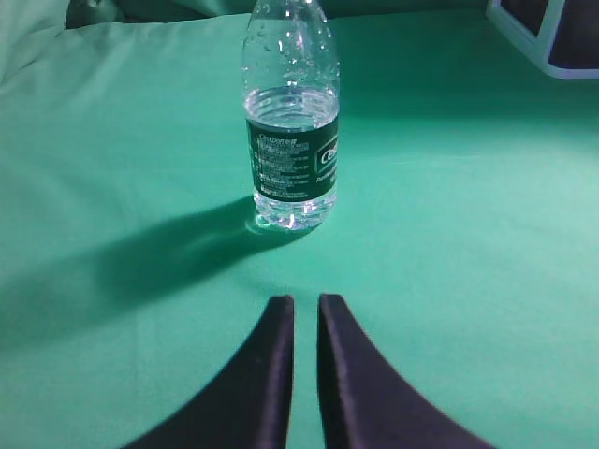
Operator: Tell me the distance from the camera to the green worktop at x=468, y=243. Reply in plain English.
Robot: Maybe 0.318m.
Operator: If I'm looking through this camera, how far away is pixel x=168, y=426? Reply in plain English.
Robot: Looks like 0.072m.
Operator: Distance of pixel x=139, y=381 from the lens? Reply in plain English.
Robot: Roughly 0.246m from the viewpoint.
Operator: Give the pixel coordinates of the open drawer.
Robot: This photo doesn't show any open drawer.
